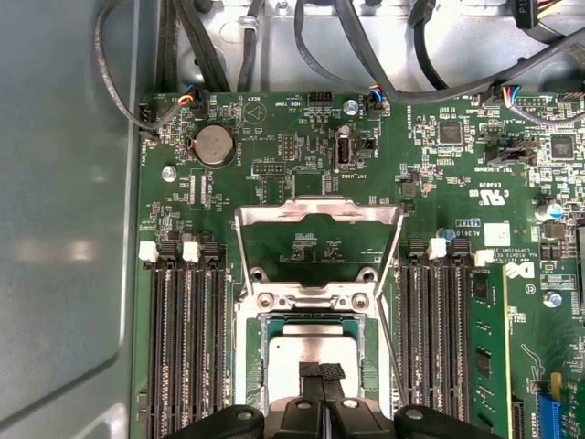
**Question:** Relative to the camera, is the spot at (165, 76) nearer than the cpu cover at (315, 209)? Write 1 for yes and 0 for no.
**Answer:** 0

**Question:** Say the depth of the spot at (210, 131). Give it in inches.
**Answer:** 7.2

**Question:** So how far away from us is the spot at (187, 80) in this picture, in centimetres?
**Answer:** 20.9

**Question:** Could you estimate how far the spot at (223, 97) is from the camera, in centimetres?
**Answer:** 19.1

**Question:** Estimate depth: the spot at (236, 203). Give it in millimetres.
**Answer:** 186

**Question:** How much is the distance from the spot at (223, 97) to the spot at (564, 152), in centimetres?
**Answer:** 18.0

